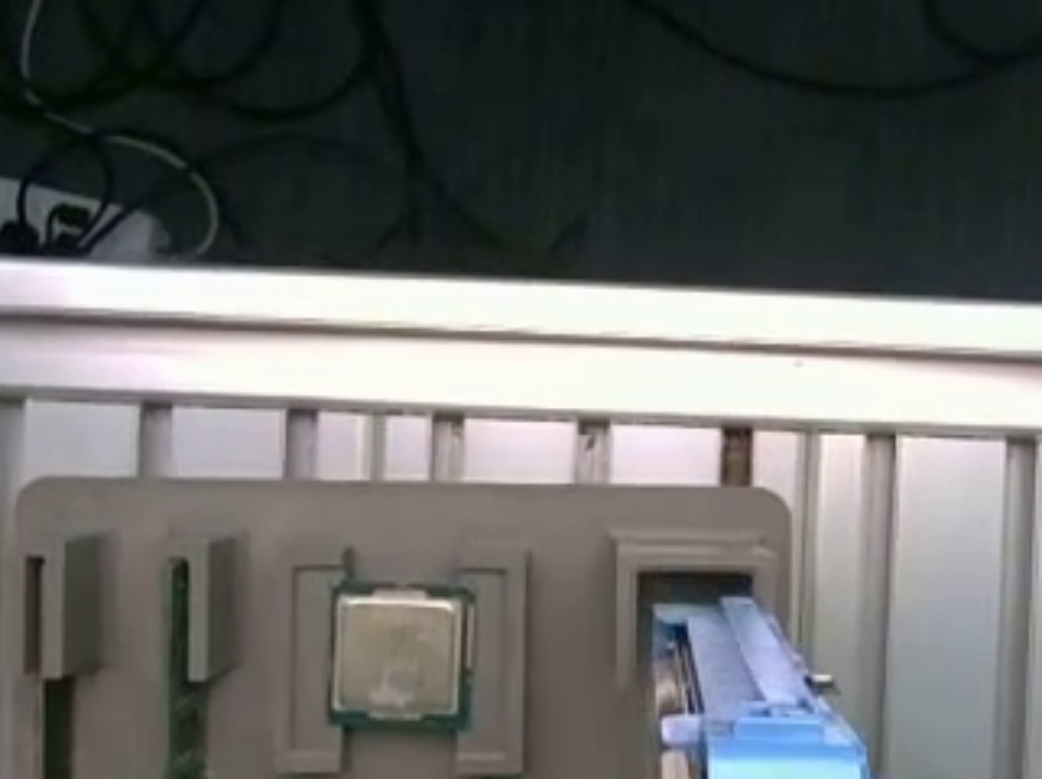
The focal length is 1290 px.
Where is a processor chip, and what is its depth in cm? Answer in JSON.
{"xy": [404, 637], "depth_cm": 33.0}
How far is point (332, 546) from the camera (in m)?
0.33
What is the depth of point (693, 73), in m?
1.17
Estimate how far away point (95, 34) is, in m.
1.17
